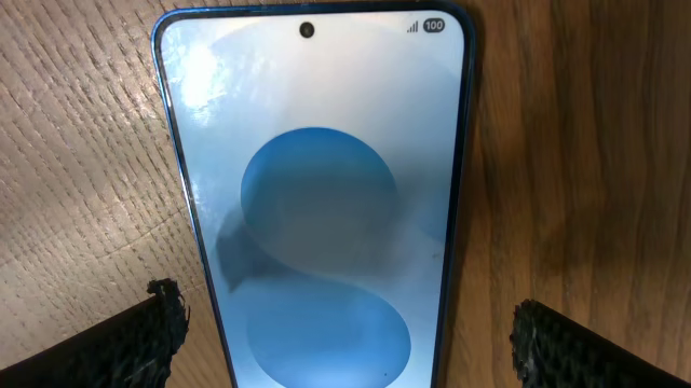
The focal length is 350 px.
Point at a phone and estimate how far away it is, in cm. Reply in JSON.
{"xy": [315, 91], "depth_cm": 8.6}
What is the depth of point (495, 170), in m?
0.100
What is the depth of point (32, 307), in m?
0.129
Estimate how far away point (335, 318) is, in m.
0.115
